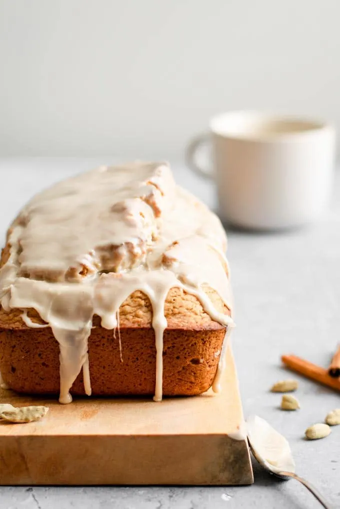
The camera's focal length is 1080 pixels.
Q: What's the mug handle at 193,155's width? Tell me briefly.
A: Roughly 2.2cm.
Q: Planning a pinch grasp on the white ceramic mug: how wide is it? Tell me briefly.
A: 8.2cm wide.
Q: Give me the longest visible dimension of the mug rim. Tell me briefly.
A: My estimate is 9.4cm.
